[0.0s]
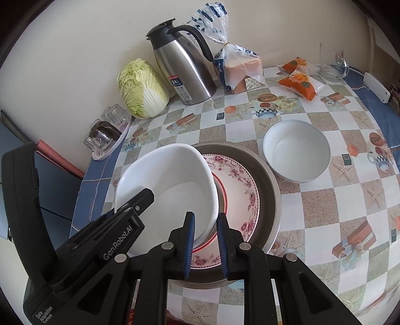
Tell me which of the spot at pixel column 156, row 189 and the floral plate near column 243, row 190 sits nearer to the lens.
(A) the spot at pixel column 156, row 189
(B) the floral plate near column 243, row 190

(A)

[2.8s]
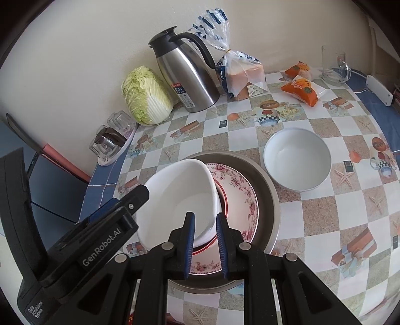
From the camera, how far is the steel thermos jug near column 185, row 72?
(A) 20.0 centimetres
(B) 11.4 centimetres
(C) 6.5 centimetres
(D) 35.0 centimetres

(D)

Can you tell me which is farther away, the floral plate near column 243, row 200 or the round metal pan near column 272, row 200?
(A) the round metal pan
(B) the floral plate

(B)

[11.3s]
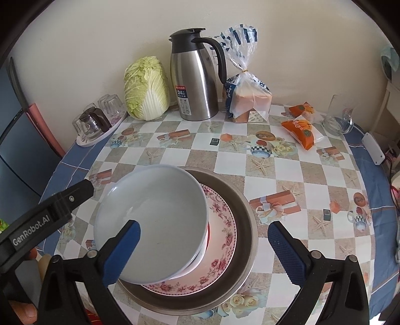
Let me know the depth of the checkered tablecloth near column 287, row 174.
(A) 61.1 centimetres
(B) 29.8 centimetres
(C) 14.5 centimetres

(B)

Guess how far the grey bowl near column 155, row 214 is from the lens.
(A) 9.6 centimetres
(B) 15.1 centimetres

(B)

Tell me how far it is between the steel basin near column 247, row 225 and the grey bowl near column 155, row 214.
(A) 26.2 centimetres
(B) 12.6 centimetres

(B)

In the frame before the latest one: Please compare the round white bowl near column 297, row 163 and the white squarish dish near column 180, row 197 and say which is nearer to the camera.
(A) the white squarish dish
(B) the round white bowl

(A)

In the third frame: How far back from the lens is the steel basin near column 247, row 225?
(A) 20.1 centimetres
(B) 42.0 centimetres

(A)

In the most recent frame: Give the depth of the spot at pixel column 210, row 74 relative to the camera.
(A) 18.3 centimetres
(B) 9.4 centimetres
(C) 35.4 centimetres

(C)

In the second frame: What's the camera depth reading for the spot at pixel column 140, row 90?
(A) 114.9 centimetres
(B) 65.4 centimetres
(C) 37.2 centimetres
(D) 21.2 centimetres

(C)

